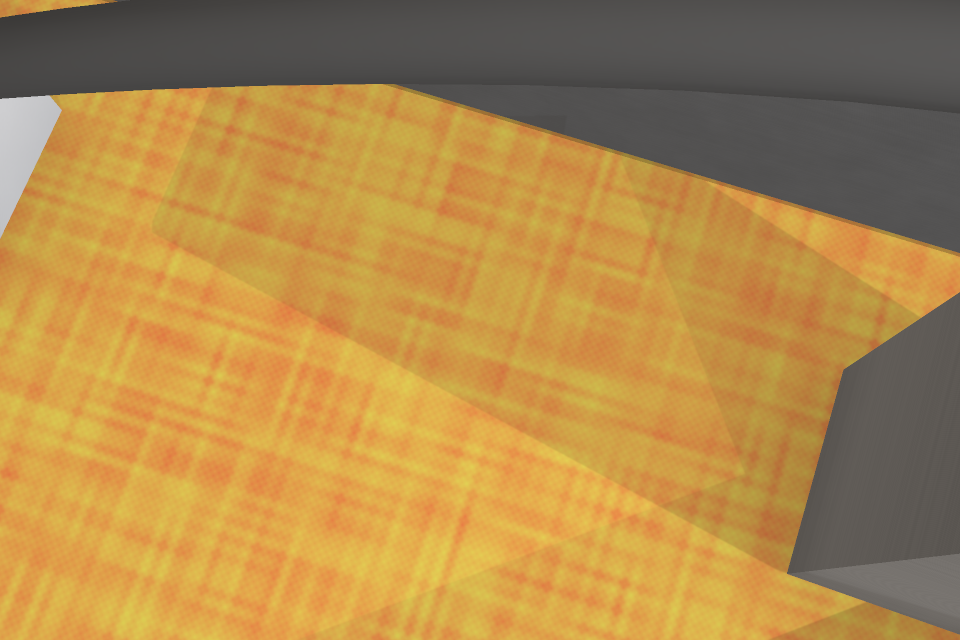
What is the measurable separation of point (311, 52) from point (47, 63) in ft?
0.18

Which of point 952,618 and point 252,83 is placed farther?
point 952,618

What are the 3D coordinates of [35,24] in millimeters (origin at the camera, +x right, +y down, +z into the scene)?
(-71, -47, 179)

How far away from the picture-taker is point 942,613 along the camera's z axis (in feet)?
0.88

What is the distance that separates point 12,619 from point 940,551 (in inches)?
9.09

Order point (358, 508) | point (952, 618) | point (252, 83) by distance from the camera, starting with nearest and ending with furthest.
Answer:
point (252, 83), point (952, 618), point (358, 508)

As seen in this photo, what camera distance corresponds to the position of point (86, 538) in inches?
11.94

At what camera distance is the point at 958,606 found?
0.25m

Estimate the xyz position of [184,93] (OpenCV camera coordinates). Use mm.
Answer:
(-88, -67, 336)

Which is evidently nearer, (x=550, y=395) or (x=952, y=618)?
(x=952, y=618)

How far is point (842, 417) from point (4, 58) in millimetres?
217

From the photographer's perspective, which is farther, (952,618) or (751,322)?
(751,322)

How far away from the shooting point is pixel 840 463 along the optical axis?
283 mm

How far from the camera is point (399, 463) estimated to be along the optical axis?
1.010ft

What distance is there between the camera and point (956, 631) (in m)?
0.29

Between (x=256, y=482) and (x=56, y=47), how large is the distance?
158mm

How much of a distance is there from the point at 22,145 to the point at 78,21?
0.524 feet

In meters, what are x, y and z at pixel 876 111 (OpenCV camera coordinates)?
(0.200, -0.105, 0.568)

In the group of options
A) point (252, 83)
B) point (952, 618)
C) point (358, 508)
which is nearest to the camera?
point (252, 83)

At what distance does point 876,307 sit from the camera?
31.8 centimetres

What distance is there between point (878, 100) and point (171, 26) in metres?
0.10

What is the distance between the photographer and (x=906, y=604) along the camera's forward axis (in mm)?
274

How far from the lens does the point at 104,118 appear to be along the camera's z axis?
0.33 m
